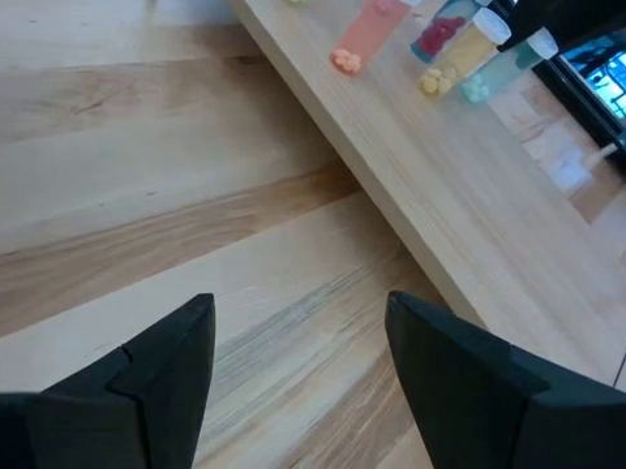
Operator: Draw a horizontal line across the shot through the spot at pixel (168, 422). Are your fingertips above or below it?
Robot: above
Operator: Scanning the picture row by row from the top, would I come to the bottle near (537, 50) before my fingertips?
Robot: yes
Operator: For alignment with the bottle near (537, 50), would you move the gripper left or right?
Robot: right
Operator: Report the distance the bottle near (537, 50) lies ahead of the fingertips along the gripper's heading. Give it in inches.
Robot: 8.6 in
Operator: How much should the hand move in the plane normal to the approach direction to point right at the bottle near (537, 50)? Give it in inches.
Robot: right by 7.1 in, up by 3.1 in
